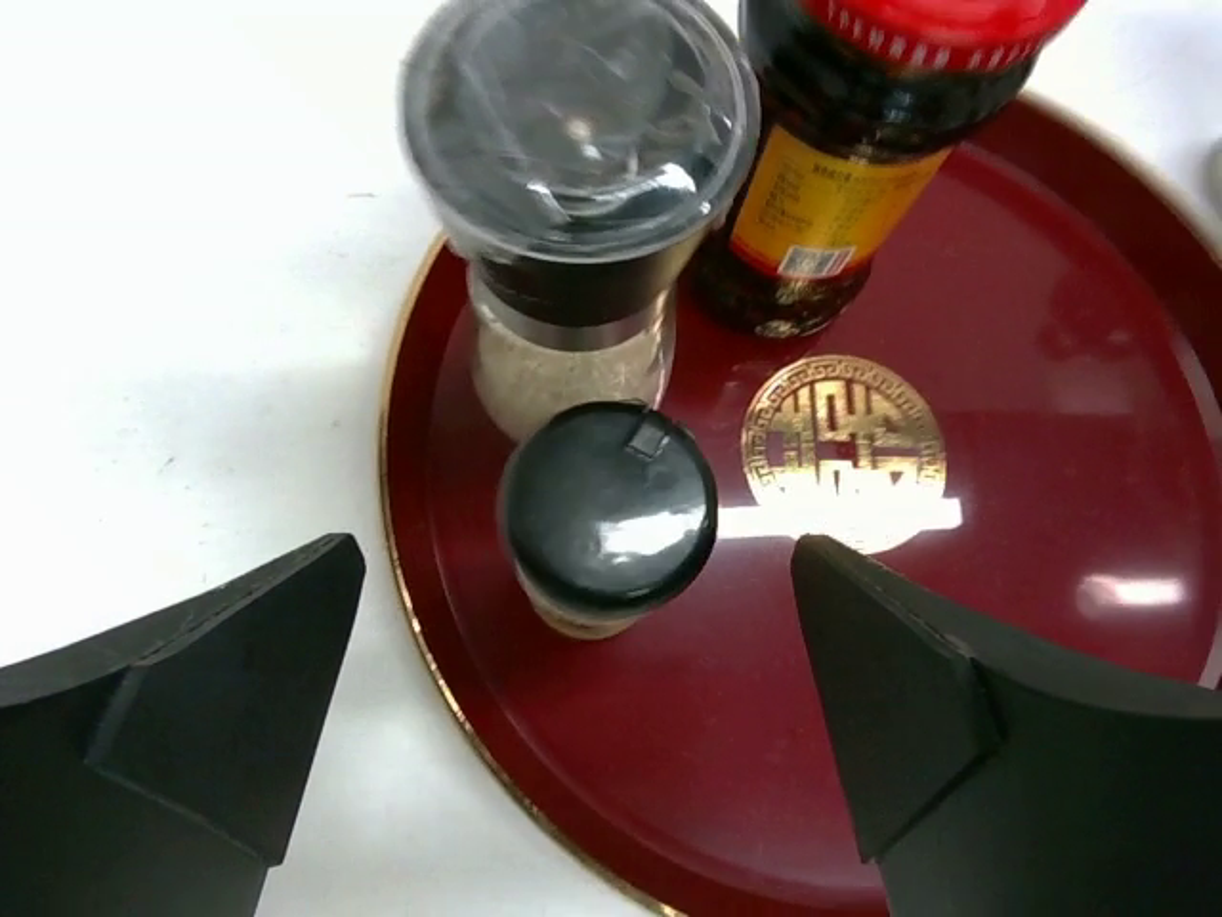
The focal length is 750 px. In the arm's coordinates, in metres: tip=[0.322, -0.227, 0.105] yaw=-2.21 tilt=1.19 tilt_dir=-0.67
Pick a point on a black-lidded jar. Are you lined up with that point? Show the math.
Black-lidded jar: pixel (608, 495)
Spot straight below the gripper: (573, 552)
Error right in the image ~ 0.005 m
Error up in the image ~ 0.006 m
Image right, in the arm's axes = (cos(yaw), sin(yaw)) = (cos(-2.21), sin(-2.21)) = (-0.597, -0.803)
Image up, in the arm's axes = (-sin(yaw), cos(yaw)) = (0.803, -0.597)
Move = error right * image right + error up * image up = 0.005 * (-0.597, -0.803) + 0.006 * (0.803, -0.597) = (0.002, -0.008) m
Goal = tip + move = (0.322, -0.227) + (0.002, -0.008) = (0.324, -0.235) m
Length of the move = sqrt(0.002**2 + (-0.008)**2) = 0.008 m
Lined up (within 0.02 m)? 0.008 < 0.02, so yes
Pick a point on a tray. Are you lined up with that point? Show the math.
Tray: pixel (1020, 371)
Spot straight below the gripper: (573, 552)
Error right in the image ~ 0.163 m
Error up in the image ~ 0.084 m
Image right, in the arm's axes = (cos(yaw), sin(yaw)) = (cos(-2.21), sin(-2.21)) = (-0.597, -0.803)
Image up, in the arm's axes = (-sin(yaw), cos(yaw)) = (0.803, -0.597)
Move = error right * image right + error up * image up = 0.163 * (-0.597, -0.803) + 0.084 * (0.803, -0.597) = (-0.030, -0.181) m
Goal = tip + move = (0.322, -0.227) + (-0.030, -0.181) = (0.292, -0.408) m
Length of the move = sqrt((-0.030)**2 + (-0.181)**2) = 0.183 m
Lined up (within 0.02 m)? 0.183 >= 0.02, so no
